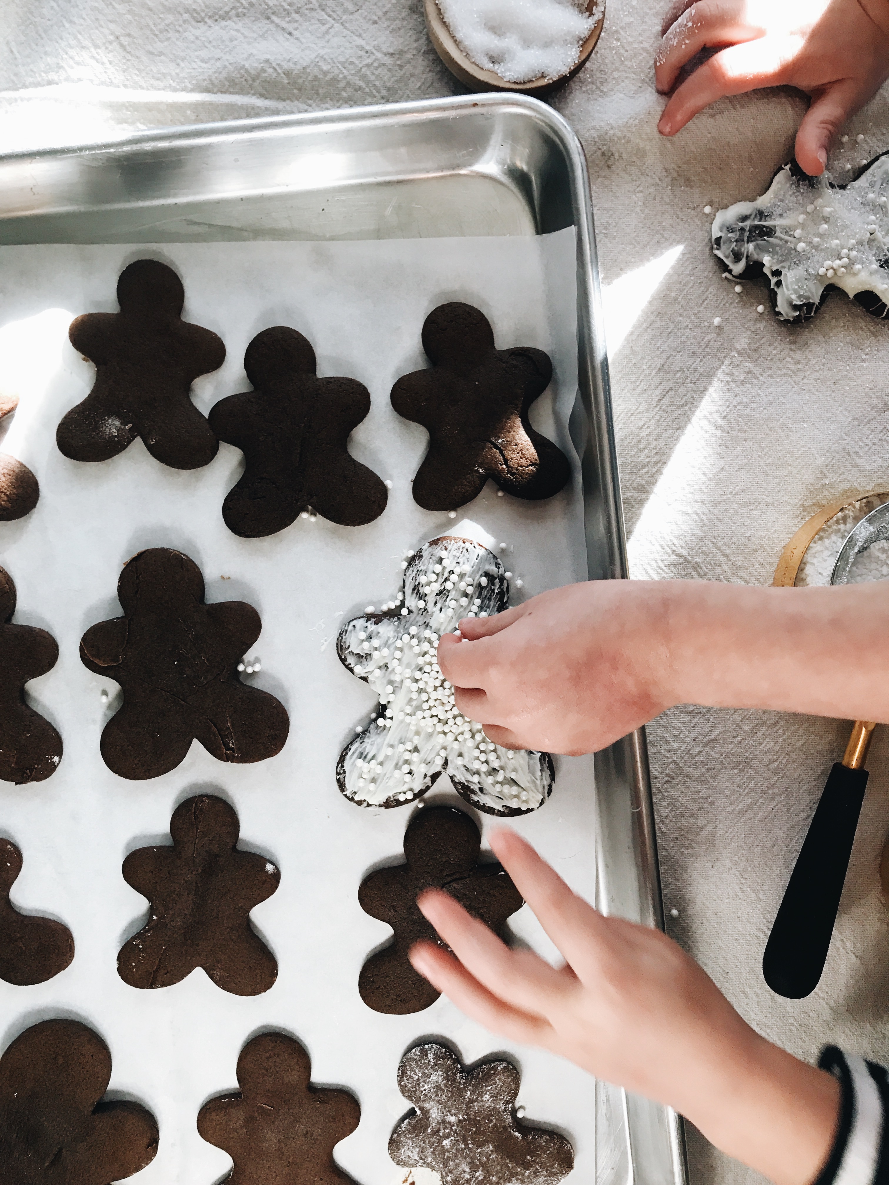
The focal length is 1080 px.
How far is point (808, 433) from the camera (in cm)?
47.7
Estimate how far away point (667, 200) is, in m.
0.484
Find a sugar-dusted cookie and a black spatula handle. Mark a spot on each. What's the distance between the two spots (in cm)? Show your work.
Sugar-dusted cookie: pixel (429, 697), depth: about 42.6 cm
Black spatula handle: pixel (815, 888), depth: about 42.0 cm
Difference in the image plane: about 16.6 cm
Depth difference = 42.6 - 42.0 = 0.6 cm
Straight-line distance = sqrt(difference in the image plane^2 + depth difference^2) = sqrt(16.6^2 + 0.6^2) = 16.6 cm
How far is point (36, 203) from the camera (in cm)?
44.2
